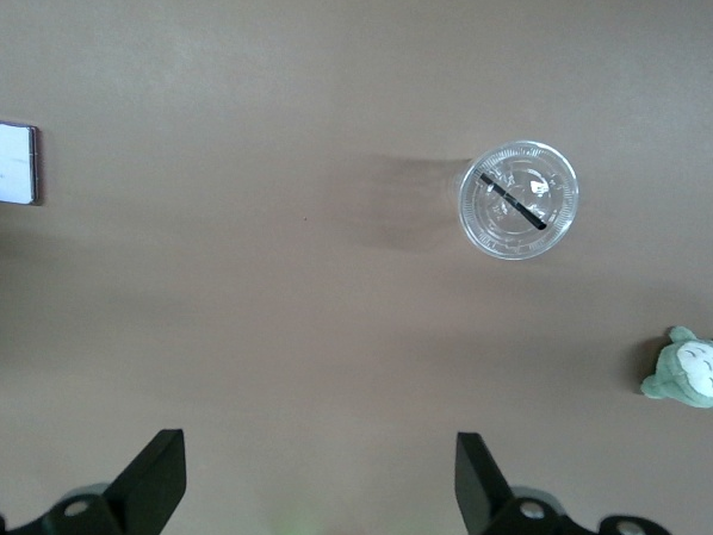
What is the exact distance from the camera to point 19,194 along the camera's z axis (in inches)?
20.19

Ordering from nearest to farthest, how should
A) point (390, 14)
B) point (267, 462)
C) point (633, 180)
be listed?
point (390, 14) < point (633, 180) < point (267, 462)

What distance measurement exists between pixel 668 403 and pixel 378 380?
0.37m

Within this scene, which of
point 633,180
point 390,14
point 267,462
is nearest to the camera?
point 390,14

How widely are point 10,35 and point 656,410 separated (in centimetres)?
87.0

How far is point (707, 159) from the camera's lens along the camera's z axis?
0.51m

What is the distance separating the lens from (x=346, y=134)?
0.51 m

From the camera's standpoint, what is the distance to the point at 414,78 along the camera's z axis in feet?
1.61

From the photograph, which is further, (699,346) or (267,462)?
(267,462)

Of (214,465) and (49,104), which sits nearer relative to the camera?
(49,104)

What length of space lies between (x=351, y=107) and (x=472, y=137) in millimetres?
136

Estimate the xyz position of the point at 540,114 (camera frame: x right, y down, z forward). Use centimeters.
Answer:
(19.8, -16.4, 49.7)

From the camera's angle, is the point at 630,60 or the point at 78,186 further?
the point at 78,186

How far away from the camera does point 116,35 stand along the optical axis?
484 mm

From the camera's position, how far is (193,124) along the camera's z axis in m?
0.51

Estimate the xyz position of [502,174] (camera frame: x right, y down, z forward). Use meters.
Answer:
(0.120, -0.077, 0.381)

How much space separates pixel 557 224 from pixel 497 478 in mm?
309

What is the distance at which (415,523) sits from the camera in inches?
25.12

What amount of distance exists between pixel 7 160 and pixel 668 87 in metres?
0.72

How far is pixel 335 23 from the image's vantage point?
47.8cm

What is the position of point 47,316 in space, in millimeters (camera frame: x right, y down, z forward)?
(-385, 61, 567)

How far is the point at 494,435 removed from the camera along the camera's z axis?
599 millimetres

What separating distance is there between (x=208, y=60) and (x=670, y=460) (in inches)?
29.73
